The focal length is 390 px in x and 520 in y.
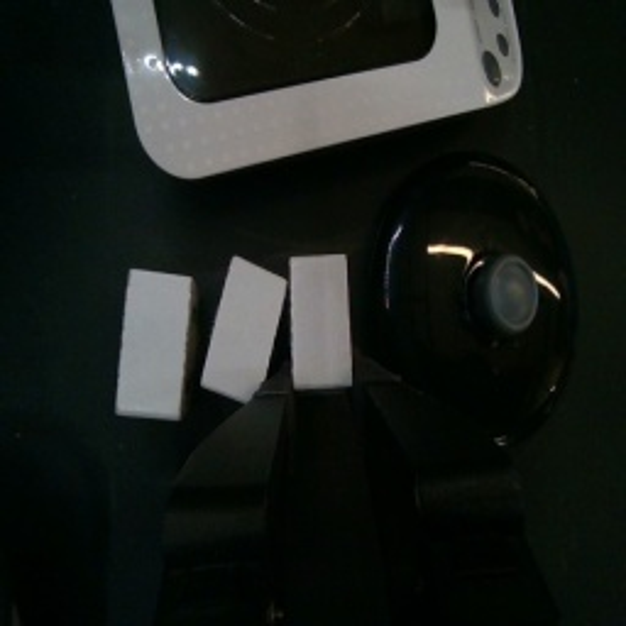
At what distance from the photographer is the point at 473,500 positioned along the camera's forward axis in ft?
0.236

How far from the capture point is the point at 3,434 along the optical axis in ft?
0.429

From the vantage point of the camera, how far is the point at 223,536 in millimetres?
70

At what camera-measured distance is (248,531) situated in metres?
0.070

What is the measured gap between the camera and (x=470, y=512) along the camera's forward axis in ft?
0.236

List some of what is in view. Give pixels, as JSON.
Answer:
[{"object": "dark round lid", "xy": [485, 299]}]
